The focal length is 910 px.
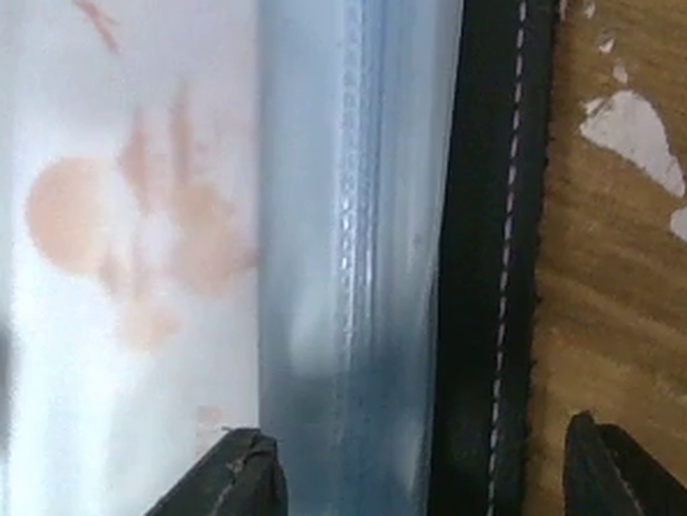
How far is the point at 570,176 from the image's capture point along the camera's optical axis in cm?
9.9

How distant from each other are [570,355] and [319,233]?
0.032 metres

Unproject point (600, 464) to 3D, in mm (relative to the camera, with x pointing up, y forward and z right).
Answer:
(-19, 85, 24)

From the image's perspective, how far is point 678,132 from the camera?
95mm

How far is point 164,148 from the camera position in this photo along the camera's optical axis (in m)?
0.095

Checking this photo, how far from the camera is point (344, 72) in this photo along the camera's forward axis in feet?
0.292

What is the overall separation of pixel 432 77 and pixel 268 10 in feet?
0.059

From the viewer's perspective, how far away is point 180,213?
9.6 cm

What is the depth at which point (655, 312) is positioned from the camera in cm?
9.9

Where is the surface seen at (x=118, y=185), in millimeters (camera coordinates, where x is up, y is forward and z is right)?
(8, 97, -24)

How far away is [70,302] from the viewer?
0.101 meters

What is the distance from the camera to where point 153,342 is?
100mm

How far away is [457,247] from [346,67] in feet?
0.082

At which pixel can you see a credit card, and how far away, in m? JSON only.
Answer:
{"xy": [28, 282], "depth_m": 0.102}

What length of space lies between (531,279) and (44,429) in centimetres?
5.7

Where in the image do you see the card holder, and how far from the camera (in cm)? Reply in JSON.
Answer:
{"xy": [499, 190], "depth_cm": 9.9}
